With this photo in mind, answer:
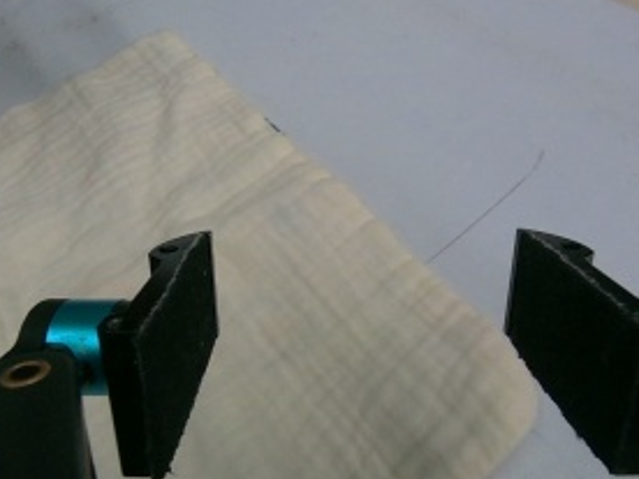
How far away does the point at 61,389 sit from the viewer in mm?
61

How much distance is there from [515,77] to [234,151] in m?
0.139

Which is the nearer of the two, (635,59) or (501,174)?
(501,174)

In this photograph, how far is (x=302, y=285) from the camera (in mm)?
195

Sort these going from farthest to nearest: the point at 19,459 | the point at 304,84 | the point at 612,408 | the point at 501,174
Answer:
1. the point at 304,84
2. the point at 501,174
3. the point at 612,408
4. the point at 19,459

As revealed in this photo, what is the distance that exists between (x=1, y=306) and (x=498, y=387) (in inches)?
7.83

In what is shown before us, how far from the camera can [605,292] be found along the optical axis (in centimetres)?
7.5

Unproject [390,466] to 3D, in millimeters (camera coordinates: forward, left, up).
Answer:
(156, -22, -71)

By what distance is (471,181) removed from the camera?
213mm

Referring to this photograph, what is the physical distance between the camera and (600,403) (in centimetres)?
7.5

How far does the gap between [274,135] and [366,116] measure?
4.5 cm

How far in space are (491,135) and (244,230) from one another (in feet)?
0.385

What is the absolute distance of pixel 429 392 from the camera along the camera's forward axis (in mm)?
167

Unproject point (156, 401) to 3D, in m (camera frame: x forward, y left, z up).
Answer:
(0.072, 0.024, -0.023)

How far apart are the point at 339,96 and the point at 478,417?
16.4 centimetres

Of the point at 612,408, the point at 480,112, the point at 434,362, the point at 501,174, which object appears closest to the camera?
the point at 612,408

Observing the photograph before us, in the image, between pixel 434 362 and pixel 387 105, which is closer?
pixel 434 362

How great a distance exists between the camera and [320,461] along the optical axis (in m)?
0.159

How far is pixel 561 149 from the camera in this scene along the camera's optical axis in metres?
0.216

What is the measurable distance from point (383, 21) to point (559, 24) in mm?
91

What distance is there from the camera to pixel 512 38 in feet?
0.856

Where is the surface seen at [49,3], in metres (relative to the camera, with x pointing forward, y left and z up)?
(0.346, 0.187, 0.164)

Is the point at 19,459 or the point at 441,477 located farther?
the point at 441,477
